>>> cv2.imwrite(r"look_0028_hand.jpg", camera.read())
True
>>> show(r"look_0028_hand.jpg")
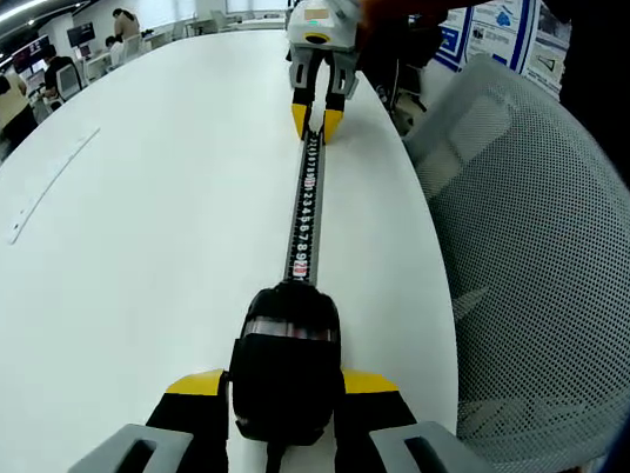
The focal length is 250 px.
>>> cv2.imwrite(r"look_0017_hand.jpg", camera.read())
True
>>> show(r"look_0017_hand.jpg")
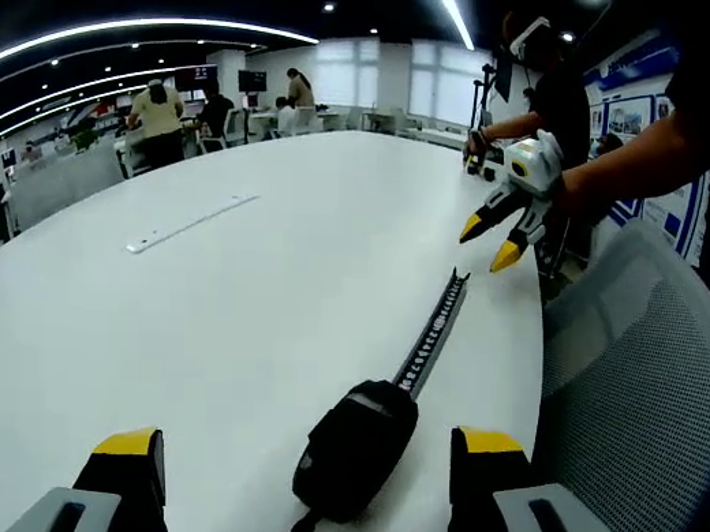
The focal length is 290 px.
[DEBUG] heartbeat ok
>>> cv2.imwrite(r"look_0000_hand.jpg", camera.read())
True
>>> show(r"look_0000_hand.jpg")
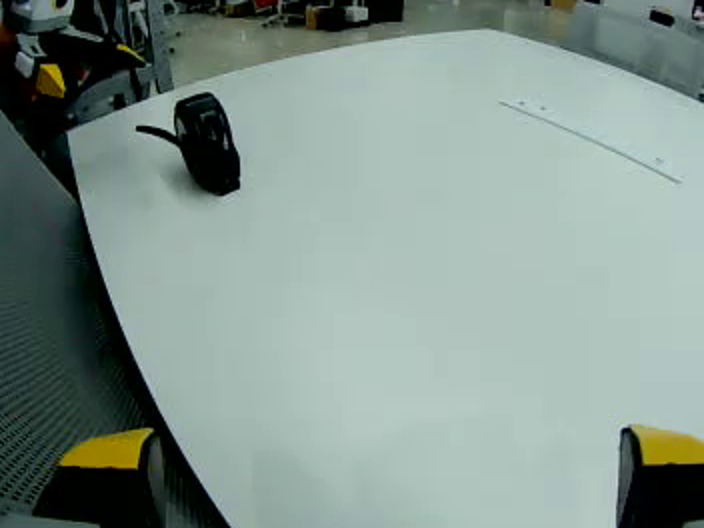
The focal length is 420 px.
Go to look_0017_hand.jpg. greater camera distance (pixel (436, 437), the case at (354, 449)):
pixel (436, 437)
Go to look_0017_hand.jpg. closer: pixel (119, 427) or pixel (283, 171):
pixel (119, 427)
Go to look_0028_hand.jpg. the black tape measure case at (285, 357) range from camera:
8.9 cm
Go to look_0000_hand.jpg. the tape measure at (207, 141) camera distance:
36.9 cm
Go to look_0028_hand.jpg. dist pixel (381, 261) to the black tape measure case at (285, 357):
15.1 cm
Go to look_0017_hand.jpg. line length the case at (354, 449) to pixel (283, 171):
80.4 cm
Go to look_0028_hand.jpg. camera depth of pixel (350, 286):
20.1 cm
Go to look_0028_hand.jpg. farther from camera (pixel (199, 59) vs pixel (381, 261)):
pixel (199, 59)
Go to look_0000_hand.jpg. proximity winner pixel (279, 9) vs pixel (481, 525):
pixel (481, 525)
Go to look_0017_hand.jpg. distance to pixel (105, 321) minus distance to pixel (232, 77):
-520.6 cm
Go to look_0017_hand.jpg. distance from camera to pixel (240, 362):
23.8 cm
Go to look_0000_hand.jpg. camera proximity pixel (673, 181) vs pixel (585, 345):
pixel (585, 345)
